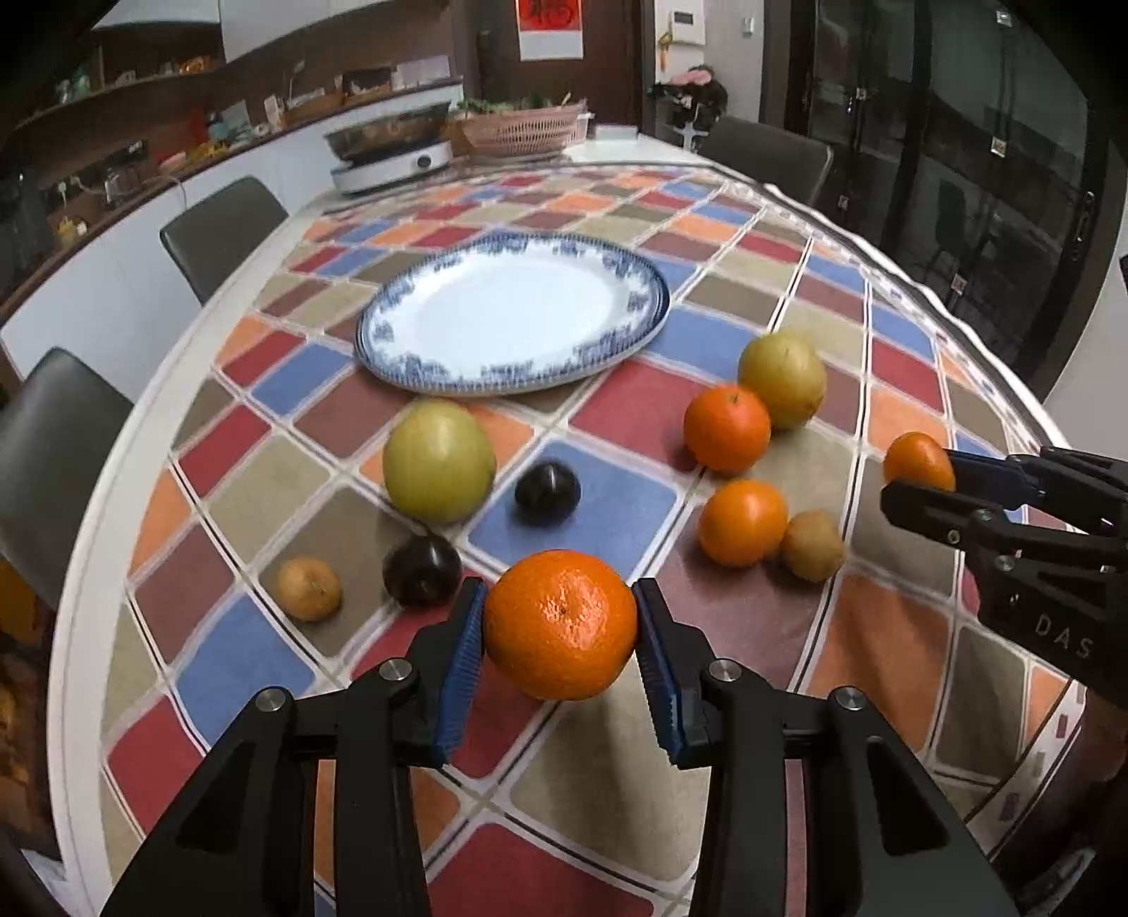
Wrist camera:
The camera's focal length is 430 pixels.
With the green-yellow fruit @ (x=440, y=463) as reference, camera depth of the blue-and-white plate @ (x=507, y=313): farther.
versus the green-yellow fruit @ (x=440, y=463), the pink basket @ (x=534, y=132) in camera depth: farther
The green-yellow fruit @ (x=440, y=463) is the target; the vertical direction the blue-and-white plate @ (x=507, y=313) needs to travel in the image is down.
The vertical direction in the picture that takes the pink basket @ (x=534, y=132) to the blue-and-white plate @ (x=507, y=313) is down.
